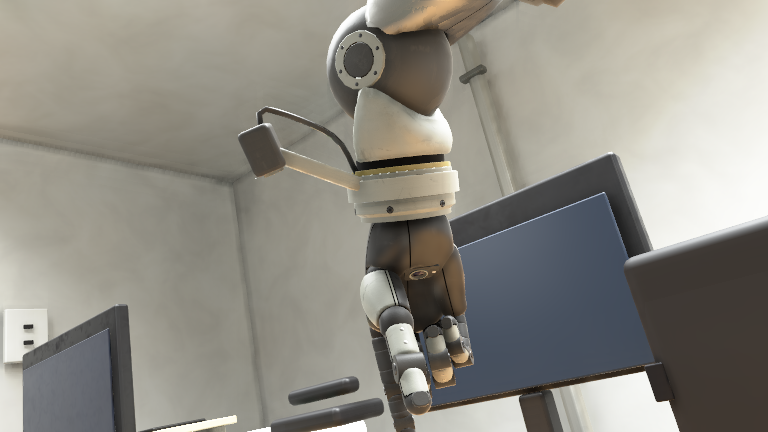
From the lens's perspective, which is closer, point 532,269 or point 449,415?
point 532,269

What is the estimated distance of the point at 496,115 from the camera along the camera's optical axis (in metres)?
3.097

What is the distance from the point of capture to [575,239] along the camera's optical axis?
0.943m

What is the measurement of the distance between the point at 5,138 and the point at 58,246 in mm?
749

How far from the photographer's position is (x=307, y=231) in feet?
13.524

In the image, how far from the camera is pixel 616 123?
279.0 centimetres

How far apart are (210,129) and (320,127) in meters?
3.805

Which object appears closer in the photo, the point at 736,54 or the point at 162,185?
the point at 736,54

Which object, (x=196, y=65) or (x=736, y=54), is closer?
(x=736, y=54)

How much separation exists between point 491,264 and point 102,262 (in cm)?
335.6

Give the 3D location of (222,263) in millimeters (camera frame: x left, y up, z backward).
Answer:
(1281, -377, -4409)

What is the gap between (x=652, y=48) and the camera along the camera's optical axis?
2722 millimetres

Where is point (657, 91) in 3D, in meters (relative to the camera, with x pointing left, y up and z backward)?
(-1.321, 0.601, -2.684)

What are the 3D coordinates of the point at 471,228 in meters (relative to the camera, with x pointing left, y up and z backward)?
(-0.173, -0.025, -1.098)

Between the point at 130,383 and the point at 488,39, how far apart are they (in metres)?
2.651

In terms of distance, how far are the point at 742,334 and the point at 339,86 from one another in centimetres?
50.3

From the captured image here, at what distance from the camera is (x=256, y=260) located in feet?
14.628

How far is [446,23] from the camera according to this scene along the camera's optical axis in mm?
297

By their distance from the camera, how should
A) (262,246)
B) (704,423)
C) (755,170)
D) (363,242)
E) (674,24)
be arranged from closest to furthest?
(704,423) → (755,170) → (674,24) → (363,242) → (262,246)

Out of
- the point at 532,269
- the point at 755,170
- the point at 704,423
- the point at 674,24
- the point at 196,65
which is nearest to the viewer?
the point at 704,423

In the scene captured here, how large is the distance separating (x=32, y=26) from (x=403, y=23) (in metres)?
3.022

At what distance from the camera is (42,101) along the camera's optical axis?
320.8 centimetres

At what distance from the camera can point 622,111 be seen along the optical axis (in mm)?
2778
